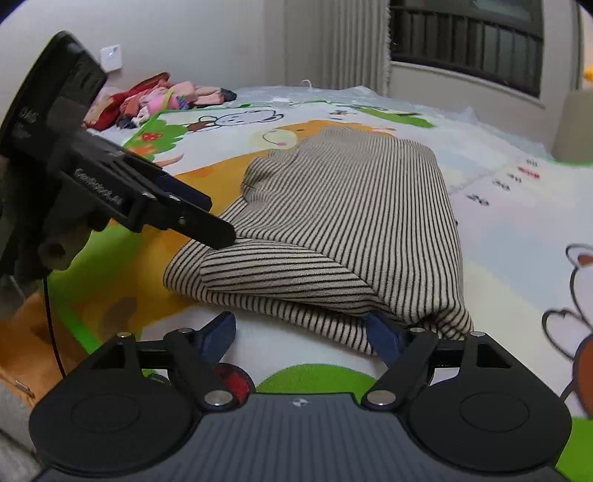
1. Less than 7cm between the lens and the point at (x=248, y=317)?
no
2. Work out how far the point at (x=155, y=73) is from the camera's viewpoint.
126.7cm
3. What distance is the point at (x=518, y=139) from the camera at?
77.0cm
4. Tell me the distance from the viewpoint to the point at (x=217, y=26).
136.0cm
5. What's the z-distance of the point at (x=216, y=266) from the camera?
15.5cm
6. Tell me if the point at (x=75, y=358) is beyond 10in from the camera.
no
